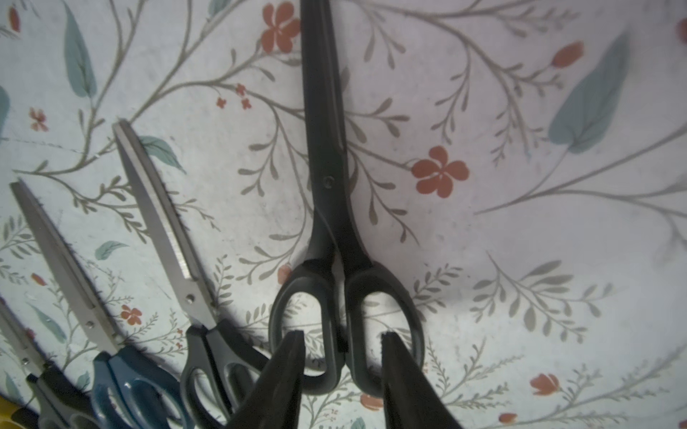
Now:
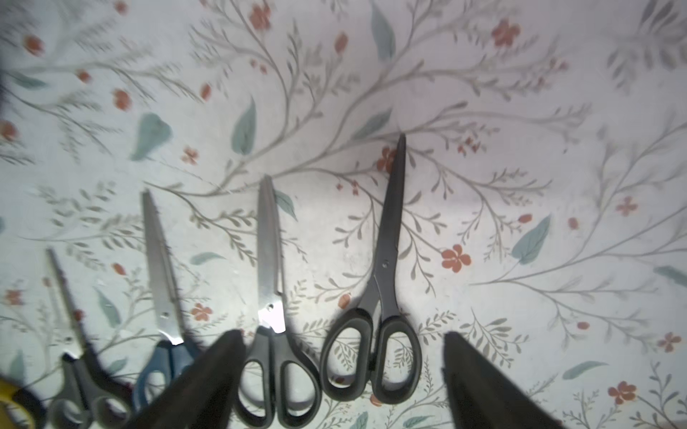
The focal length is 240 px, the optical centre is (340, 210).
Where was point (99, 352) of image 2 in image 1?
[62, 369]
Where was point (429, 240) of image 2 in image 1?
[384, 153]
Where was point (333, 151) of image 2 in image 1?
[193, 47]
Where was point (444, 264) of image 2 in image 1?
[422, 187]
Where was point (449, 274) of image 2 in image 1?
[434, 202]
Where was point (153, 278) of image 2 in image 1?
[62, 286]
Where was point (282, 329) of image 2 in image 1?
[213, 324]
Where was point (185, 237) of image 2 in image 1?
[79, 228]
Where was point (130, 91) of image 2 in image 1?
out of view
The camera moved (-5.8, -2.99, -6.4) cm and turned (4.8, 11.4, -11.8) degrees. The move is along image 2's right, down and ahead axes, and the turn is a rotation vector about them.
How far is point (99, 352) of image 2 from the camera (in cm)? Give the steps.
Same point in image 1: (62, 369)
Lens distortion: small, but non-square pixels can throw off triangulation
Depth ≈ 18.0 cm
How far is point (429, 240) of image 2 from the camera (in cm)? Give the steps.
Same point in image 1: (384, 153)
Lens distortion: small
Without the rotation = (384, 153) rotated by (-4.8, -11.4, 11.8) degrees = (344, 180)
Parallax in x = 344 - 429 = -85 px
Pixels from centre = 344 - 340 = 4 px
Depth = (focal length · move right - pixels from centre · move ahead) / parallax = (240 · (-5.8) - 4 · (-6.4)) / (-85) = (-1392 - (-25.6)) / (-85) = -1366.4 / (-85) = 16.1 cm
